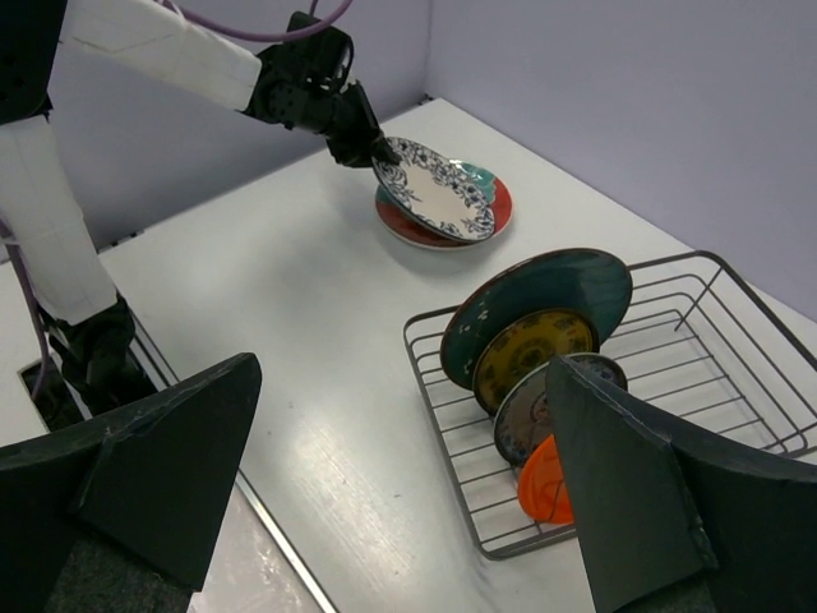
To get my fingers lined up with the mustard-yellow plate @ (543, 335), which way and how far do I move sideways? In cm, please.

13.3 to the right

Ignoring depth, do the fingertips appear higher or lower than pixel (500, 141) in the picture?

Lower

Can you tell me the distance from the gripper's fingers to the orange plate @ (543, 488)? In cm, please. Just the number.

37.1

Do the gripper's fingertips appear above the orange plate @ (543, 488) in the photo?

Yes

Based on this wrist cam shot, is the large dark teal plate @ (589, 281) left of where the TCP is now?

No

